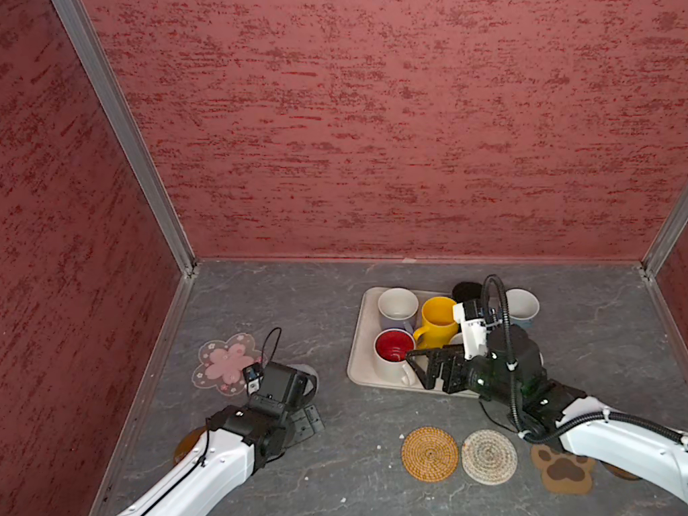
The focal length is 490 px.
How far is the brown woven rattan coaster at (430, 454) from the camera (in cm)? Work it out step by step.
True size ≈ 10.6 cm
Edges: (410, 474), (449, 434)
Size in pixels = √((449 - 410)² + (474 - 434)²) = 56 px
Depth = focal length × true size / size in pixels = 490 × 10.6 / 56 = 92.8 cm
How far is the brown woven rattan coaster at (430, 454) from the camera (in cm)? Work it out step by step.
True size ≈ 10.2 cm
Edges: (410, 434), (449, 474)
Size in pixels = √((449 - 410)² + (474 - 434)²) = 56 px
Depth = focal length × true size / size in pixels = 490 × 10.2 / 56 = 89.2 cm
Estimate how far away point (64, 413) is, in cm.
83.5
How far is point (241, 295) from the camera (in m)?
1.18
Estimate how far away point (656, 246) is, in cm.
120.9
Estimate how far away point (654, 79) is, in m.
0.91
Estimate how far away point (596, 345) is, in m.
1.08
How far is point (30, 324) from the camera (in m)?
0.75
